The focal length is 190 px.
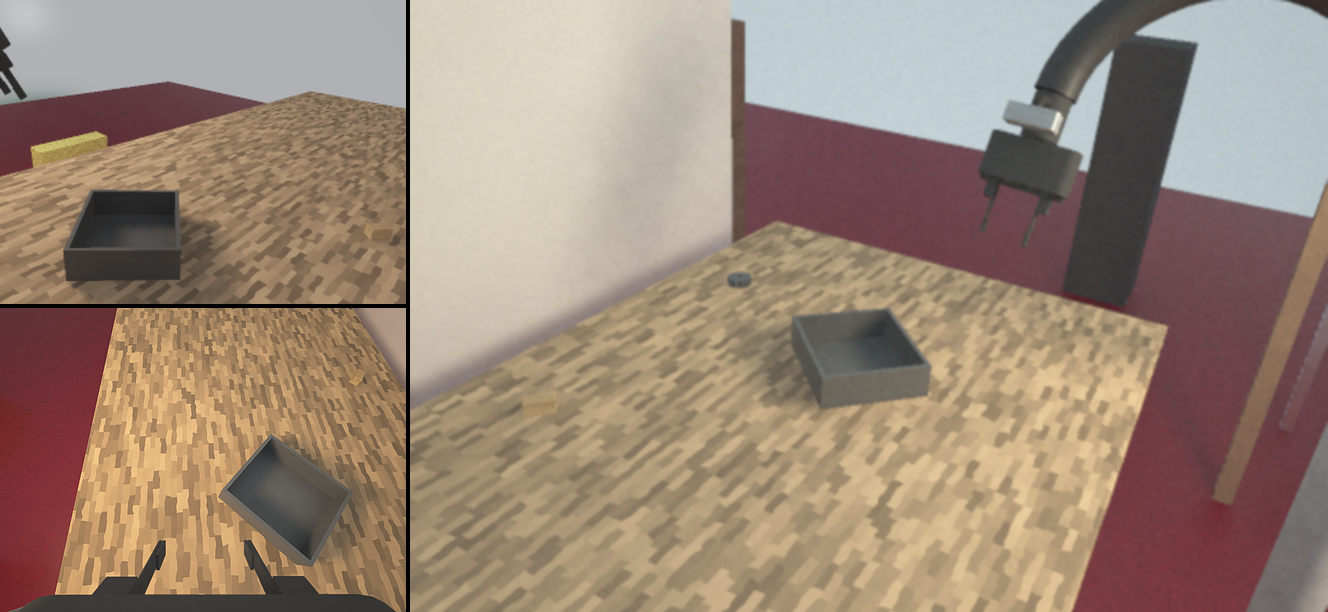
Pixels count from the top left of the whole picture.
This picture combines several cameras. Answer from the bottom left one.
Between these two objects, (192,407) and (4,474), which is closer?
(192,407)

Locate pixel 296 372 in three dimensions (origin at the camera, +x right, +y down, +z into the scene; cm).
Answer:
(24.0, -22.4, 49.6)

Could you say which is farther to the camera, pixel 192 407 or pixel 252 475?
pixel 192 407

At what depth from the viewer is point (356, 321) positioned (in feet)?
1.989

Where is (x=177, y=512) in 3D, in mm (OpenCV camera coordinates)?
(-45, 93, 336)

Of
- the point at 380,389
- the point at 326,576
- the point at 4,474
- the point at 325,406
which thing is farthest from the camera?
the point at 4,474

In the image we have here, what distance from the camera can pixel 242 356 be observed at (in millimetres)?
511

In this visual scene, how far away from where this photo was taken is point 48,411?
1471 millimetres

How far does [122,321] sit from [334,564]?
752 millimetres

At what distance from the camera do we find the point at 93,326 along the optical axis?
190.8 centimetres

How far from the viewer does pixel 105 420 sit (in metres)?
0.406

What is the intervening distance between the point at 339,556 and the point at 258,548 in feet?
0.444

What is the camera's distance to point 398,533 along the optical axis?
34.2 cm

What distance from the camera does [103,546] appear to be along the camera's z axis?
12.15 inches

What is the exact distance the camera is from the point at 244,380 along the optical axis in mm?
476

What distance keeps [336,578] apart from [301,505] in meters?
0.120

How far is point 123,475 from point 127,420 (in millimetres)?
123

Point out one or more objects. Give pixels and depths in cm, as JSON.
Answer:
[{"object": "tray", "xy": [287, 500], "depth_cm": 35.3}, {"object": "block", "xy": [357, 377], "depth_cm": 47.4}]
